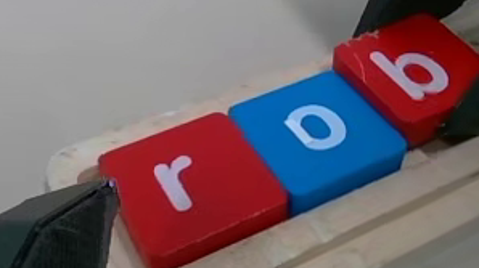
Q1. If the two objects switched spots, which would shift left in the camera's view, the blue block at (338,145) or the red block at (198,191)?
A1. The blue block.

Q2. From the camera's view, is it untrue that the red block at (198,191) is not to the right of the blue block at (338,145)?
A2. No.

